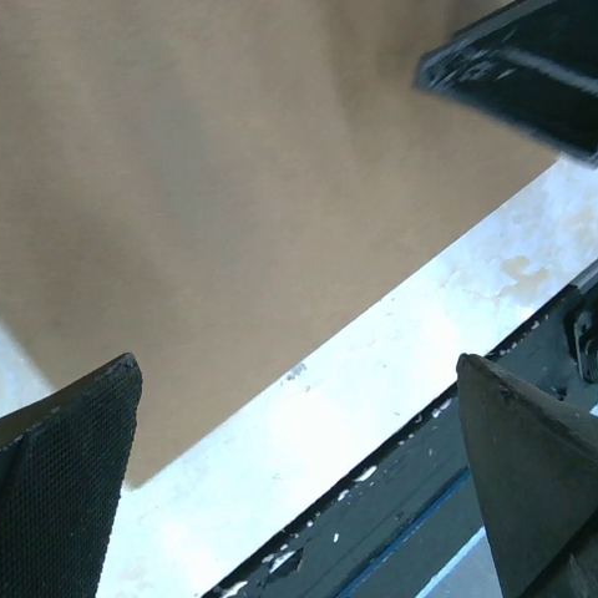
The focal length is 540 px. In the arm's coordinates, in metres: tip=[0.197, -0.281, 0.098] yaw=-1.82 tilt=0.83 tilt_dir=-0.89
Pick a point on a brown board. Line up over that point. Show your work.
Brown board: at (182, 171)
Spot straight below the gripper: (183, 305)
Error right in the image ≈ 0.002 m
Error up in the image ≈ 0.054 m
Image right, in the arm's axes = (cos(yaw), sin(yaw)) = (cos(-1.82), sin(-1.82)) = (-0.247, -0.969)
Image up, in the arm's axes = (-sin(yaw), cos(yaw)) = (0.969, -0.247)
Move = error right × image right + error up × image up = 0.002 × (-0.247, -0.969) + 0.054 × (0.969, -0.247) = (0.052, -0.015) m
Goal = tip + move = (0.197, -0.281) + (0.052, -0.015) = (0.249, -0.296) m
Distance to move = √(0.052² + (-0.015)²) = 0.054 m
Lined up to begin with (within 0.02 m)? 0.054 ≥ 0.02, so no
